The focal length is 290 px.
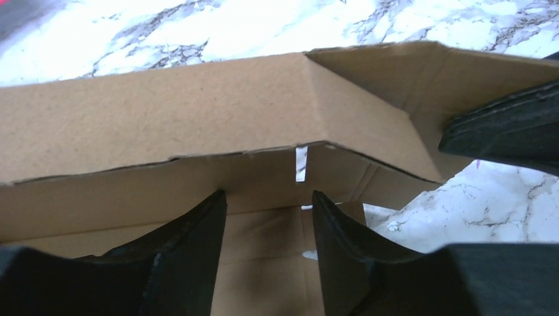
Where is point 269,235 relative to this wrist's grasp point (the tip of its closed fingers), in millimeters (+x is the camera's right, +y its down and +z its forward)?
(-1, 28, 31)

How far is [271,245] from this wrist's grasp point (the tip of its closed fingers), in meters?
0.045

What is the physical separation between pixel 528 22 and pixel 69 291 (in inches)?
14.31

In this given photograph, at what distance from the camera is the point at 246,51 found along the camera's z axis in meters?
0.245

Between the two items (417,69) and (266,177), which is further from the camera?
(266,177)

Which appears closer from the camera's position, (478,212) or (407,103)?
(407,103)

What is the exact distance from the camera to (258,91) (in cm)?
6.1

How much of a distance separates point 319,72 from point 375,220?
0.473 ft

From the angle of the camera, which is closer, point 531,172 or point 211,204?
point 211,204

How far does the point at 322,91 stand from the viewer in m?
0.062

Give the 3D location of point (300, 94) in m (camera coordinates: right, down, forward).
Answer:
(0.004, -0.014, 0.060)

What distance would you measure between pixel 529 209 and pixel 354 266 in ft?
0.641

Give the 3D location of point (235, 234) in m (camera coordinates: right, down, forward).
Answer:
(-0.030, 0.046, 0.181)

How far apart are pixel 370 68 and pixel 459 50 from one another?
0.021m

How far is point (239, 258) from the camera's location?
0.578 feet

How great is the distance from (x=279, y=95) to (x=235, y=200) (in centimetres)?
11.1

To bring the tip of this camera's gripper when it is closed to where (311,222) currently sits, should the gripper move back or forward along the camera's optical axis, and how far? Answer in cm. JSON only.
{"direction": "forward", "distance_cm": 3.4}

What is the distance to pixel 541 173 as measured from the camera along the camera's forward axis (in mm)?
200

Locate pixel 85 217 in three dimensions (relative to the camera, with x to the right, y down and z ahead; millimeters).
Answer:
(-108, 31, 155)

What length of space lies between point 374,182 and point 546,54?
0.732 ft

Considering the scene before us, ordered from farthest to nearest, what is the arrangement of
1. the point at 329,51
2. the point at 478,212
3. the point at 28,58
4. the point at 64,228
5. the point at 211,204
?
1. the point at 28,58
2. the point at 478,212
3. the point at 64,228
4. the point at 211,204
5. the point at 329,51

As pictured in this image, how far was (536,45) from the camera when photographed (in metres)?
0.246

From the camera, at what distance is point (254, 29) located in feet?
0.835

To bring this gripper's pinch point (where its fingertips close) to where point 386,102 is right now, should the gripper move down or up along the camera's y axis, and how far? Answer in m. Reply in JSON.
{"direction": "up", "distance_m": 0.036}

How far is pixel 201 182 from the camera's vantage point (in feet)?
0.448

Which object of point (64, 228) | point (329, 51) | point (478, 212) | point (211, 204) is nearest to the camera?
point (329, 51)

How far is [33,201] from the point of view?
0.131 meters
